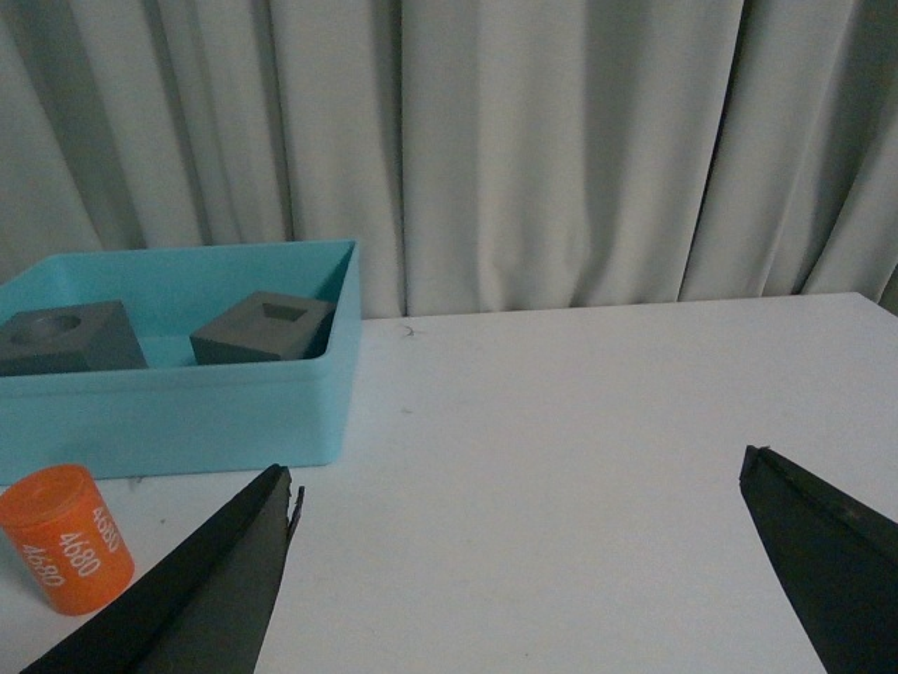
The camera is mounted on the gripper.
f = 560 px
Subtracting the camera distance of the square-recess cube seen at (272, 326) from that of the orange cylinder seen at (61, 527), is the result positive or negative?
Answer: negative
If a gripper meant to grasp the leftmost of the square-recess cube seen at (272, 326) or the orange cylinder seen at (61, 527) in the image slipped onto the other one, which did it end up grasping?
Answer: the square-recess cube
Towing the orange cylinder seen at (61, 527) and the square-recess cube seen at (272, 326) away from the lens together, is the square-recess cube seen at (272, 326) the trailing one?
Answer: no
If a robot misplaced the orange cylinder seen at (61, 527) onto the square-recess cube seen at (272, 326)'s location, which direction in the image fixes it, right or left?
Answer: left
